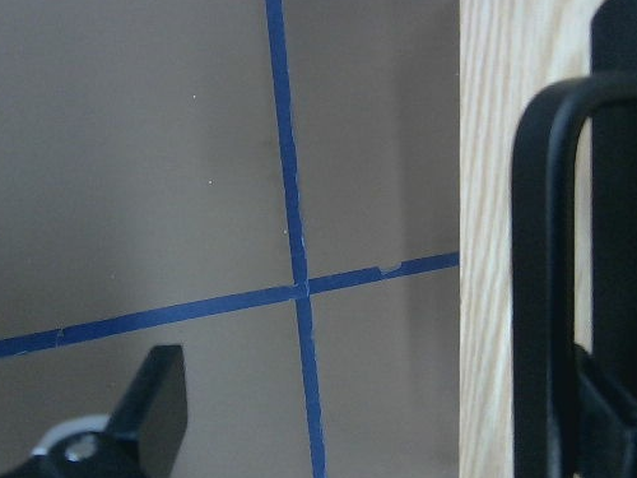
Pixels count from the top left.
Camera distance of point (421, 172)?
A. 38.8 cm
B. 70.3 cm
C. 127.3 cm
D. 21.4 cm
A.
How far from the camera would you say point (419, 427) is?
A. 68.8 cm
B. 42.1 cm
B.
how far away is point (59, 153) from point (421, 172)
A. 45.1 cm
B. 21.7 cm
B.
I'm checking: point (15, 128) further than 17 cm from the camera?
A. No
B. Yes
B.
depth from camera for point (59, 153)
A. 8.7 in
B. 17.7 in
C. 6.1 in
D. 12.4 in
D.
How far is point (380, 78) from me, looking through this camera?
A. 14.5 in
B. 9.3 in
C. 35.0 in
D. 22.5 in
A.
